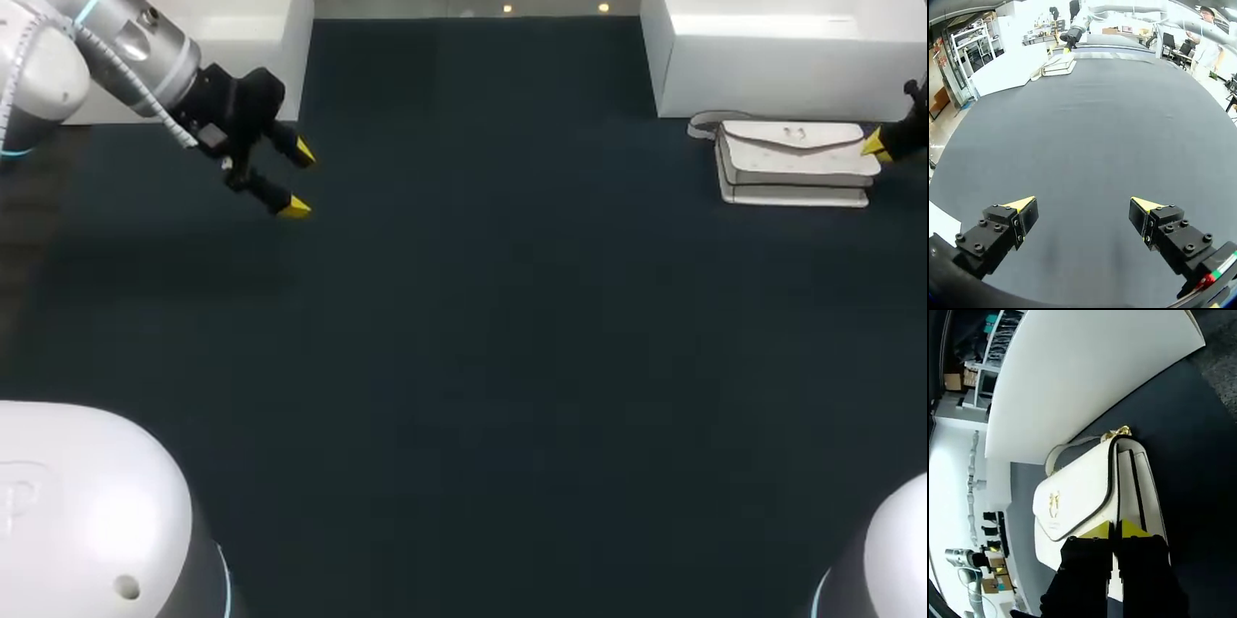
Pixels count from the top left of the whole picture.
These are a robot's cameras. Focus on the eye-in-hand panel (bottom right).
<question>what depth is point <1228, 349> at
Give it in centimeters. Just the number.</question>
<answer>7.4</answer>
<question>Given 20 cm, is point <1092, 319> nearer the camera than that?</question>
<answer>yep</answer>
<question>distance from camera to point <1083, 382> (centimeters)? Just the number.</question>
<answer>16.1</answer>
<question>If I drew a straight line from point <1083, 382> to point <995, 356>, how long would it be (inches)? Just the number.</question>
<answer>110.7</answer>
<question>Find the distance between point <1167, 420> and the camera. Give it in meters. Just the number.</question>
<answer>0.135</answer>
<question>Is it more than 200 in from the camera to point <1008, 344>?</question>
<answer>nope</answer>
